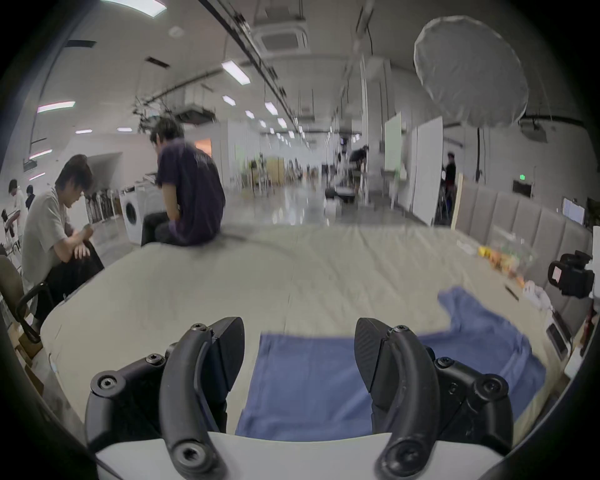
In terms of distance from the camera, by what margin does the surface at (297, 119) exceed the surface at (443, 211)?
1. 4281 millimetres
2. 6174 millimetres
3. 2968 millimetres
3
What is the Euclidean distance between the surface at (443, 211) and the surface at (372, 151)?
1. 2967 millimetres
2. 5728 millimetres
1
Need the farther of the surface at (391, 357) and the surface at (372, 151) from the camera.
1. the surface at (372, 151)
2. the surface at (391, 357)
1
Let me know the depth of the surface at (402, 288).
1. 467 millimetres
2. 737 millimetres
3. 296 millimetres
1
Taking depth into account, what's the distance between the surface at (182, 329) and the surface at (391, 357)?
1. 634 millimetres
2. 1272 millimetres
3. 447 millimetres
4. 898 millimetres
3
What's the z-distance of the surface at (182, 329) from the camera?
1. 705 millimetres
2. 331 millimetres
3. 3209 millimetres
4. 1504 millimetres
2
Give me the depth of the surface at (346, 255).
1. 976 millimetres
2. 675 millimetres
2
